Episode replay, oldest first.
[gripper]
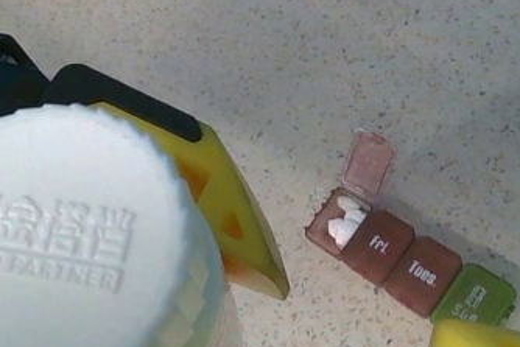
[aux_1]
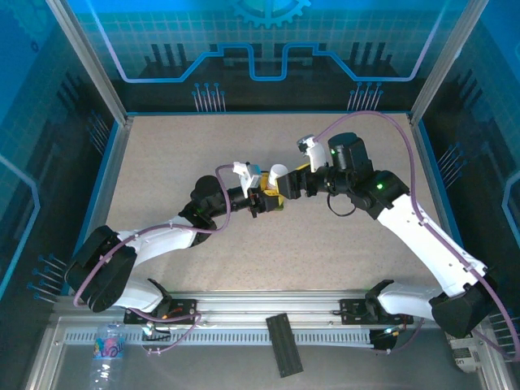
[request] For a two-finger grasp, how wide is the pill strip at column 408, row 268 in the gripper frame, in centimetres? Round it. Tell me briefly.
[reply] Looks like 4 centimeters.
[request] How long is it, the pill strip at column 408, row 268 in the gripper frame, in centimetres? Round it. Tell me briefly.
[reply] Probably 11 centimeters.
